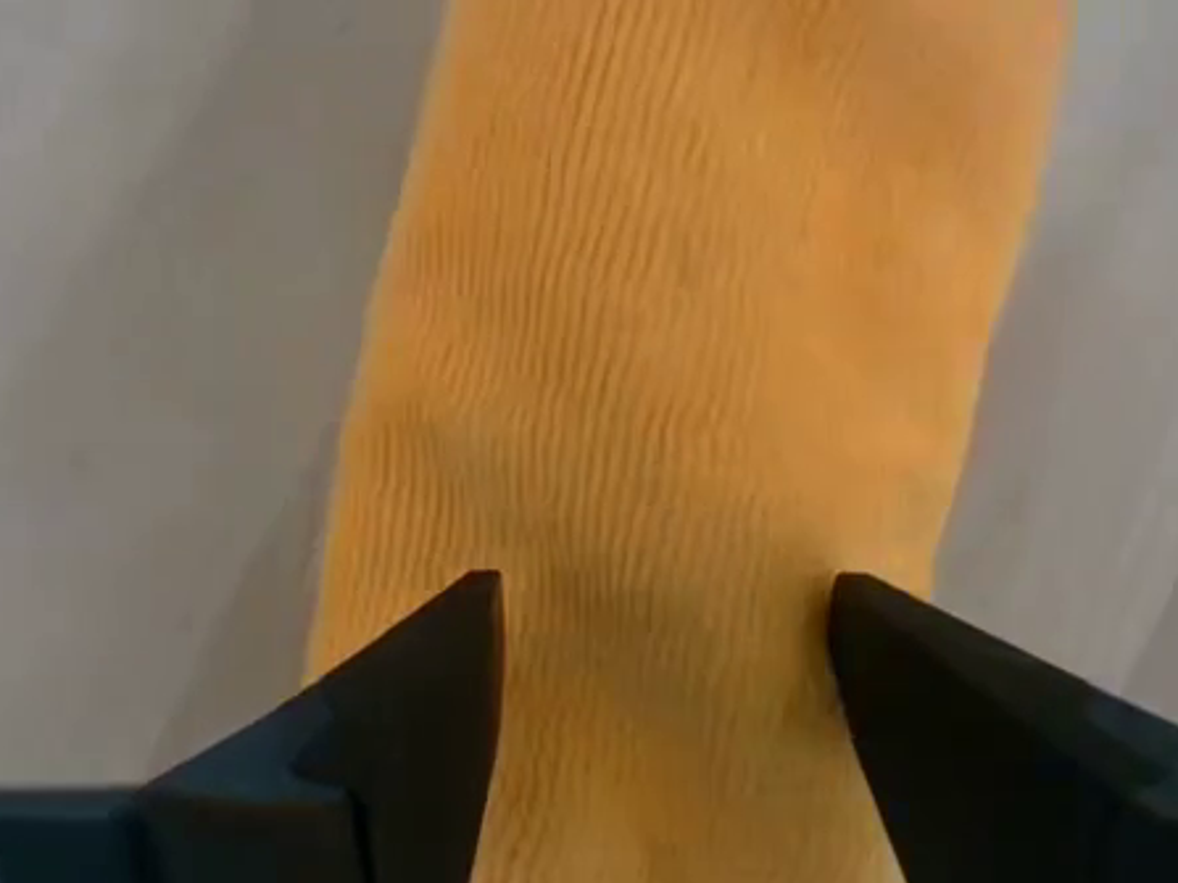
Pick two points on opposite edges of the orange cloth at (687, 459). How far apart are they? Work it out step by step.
Real span ≈ 8.6 cm
Endpoints: (353, 400), (950, 507)
Span in the image = √((950 − 353)² + (507 − 400)²) = 607 px
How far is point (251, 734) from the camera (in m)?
0.069
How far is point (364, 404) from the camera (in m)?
0.119
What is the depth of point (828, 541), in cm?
11.1
